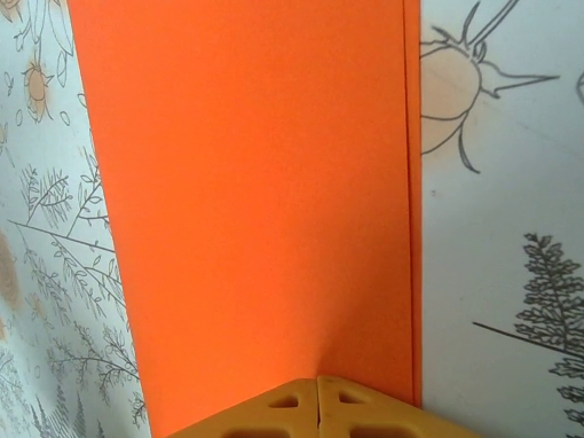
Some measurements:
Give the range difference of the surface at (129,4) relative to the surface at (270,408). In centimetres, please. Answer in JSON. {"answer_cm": 3.1}
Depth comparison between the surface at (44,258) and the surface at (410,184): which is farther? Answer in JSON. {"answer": "surface at (44,258)"}
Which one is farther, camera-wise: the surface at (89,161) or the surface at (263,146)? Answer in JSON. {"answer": "surface at (89,161)"}
